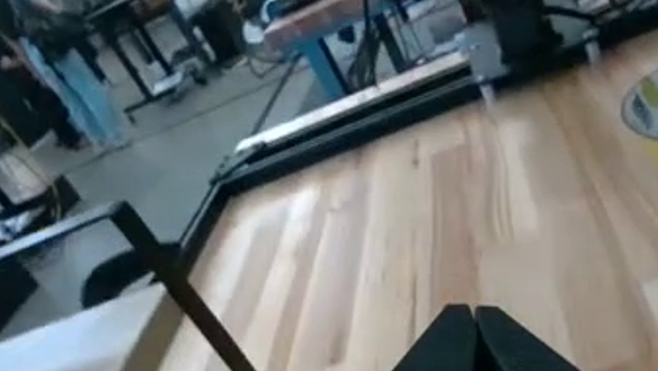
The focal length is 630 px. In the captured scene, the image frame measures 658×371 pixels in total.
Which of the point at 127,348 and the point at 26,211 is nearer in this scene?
the point at 127,348

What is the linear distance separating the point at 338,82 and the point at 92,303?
1271 mm

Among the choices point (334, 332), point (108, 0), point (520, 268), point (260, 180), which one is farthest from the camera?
point (108, 0)

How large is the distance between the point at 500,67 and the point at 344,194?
0.670 ft

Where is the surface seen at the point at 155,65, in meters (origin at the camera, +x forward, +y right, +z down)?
(5.212, -1.313, -0.916)

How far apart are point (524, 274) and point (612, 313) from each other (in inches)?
2.76

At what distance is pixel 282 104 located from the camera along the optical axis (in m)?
4.013

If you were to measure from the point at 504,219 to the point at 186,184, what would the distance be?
3266 millimetres

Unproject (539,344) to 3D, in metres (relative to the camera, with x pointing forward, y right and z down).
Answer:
(0.084, 0.029, 0.022)

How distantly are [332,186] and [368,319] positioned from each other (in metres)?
0.237

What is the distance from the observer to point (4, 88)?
14.379ft

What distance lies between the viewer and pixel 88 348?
21.9 centimetres

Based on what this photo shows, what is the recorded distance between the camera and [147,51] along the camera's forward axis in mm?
5184

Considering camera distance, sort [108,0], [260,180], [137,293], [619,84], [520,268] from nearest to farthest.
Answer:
1. [137,293]
2. [520,268]
3. [619,84]
4. [260,180]
5. [108,0]

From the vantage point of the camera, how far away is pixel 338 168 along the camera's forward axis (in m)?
0.660

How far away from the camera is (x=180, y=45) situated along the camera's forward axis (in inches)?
205.97

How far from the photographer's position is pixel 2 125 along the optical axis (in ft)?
13.977

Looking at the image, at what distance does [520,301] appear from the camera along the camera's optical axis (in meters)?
0.353

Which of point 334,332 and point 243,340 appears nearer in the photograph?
point 334,332

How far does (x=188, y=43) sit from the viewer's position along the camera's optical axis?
5.237 metres

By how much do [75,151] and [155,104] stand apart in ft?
3.482

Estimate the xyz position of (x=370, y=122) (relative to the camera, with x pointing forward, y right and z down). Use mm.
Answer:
(686, 46, -67)

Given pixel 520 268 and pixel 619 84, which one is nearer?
pixel 520 268
